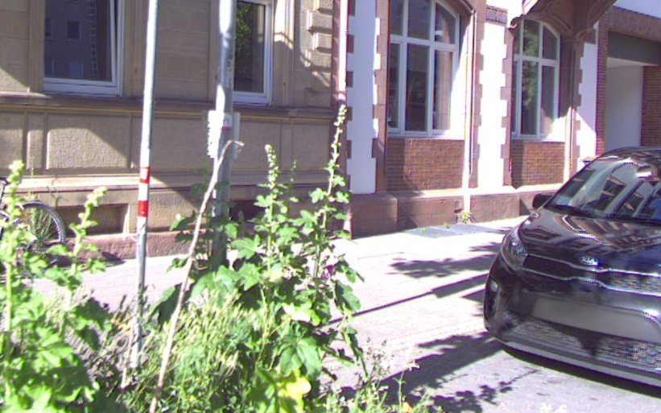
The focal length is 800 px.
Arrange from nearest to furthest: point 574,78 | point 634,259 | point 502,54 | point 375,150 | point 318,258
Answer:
1. point 634,259
2. point 318,258
3. point 375,150
4. point 502,54
5. point 574,78

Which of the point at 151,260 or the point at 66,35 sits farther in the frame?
the point at 66,35

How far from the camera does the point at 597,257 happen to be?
532cm

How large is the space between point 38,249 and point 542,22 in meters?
11.1

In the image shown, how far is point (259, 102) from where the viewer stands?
10005mm

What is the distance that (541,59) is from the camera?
50.6 feet

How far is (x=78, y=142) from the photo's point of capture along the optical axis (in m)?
7.77

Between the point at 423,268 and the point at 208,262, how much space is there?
2.31 meters

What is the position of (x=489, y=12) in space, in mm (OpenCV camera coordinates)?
(2526, -3045, 13375)

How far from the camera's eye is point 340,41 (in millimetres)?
10718

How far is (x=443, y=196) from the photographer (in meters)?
12.8

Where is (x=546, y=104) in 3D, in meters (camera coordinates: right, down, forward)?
(3.98, -1.88, 15.81)

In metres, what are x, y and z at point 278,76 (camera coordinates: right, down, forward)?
(-0.67, -1.59, 10.07)

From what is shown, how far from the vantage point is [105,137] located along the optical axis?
803 cm

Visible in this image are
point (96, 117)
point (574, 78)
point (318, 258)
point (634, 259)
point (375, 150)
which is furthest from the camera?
point (574, 78)

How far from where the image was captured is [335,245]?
9.95 metres

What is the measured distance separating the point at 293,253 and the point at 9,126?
3.46 meters

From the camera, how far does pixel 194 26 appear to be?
8813 mm

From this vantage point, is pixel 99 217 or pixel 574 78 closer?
pixel 99 217

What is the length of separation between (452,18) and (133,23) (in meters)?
6.77

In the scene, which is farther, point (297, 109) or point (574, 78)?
point (574, 78)

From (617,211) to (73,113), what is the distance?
16.3 feet

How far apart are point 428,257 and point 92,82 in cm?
432
